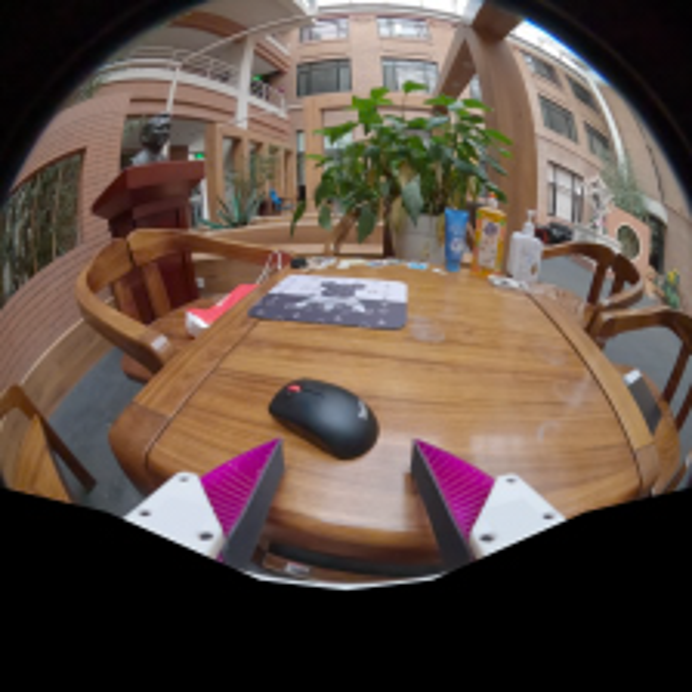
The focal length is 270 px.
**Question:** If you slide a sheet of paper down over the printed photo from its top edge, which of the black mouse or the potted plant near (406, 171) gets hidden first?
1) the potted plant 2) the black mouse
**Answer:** 1) the potted plant

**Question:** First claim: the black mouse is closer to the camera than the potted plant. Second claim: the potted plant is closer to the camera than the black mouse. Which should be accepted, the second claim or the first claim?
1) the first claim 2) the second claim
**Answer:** 1) the first claim

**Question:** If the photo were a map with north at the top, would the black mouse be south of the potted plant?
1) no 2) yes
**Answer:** 2) yes

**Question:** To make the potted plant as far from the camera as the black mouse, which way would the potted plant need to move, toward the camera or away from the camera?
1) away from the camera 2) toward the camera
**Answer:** 2) toward the camera

